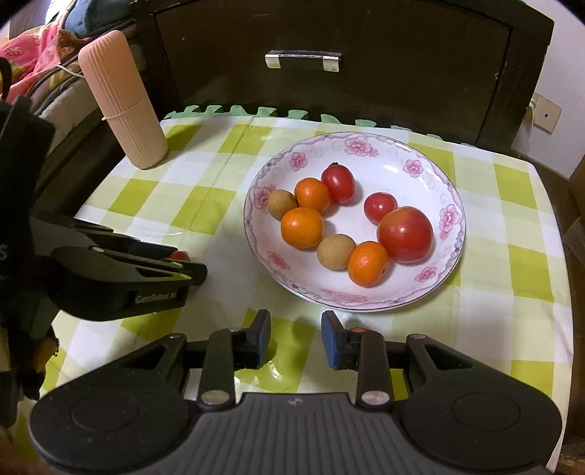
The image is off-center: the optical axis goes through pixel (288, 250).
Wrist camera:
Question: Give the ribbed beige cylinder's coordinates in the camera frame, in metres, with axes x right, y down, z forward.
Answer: (-0.192, -0.196, 0.174)

